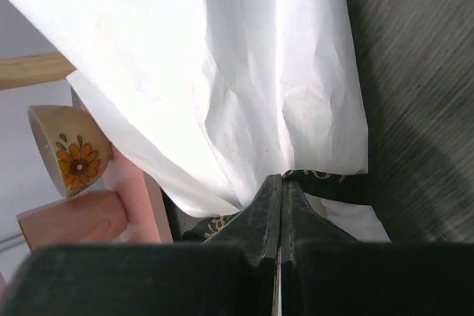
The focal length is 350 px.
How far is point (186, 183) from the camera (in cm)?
20.3
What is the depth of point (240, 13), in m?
0.16
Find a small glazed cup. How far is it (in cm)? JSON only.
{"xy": [74, 148], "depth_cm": 37.9}
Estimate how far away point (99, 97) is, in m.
0.21
